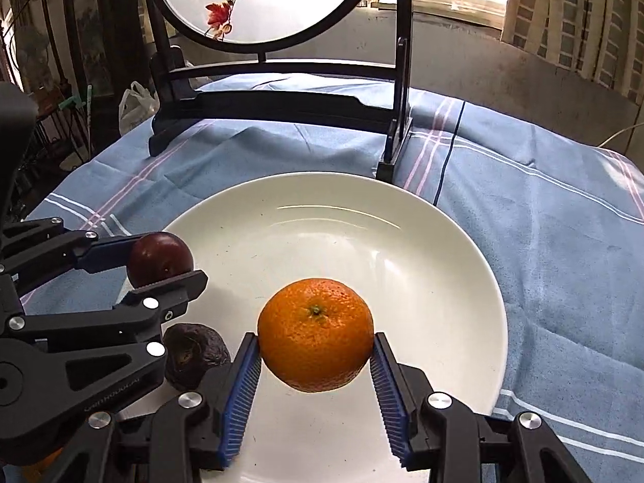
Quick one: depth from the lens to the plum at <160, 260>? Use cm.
Around 14.8cm.
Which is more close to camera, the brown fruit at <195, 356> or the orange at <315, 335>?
The orange.
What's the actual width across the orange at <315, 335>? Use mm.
Around 42mm.
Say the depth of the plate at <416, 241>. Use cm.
Around 22.9cm.
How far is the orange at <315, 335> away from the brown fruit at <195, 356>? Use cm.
Around 9.7cm.
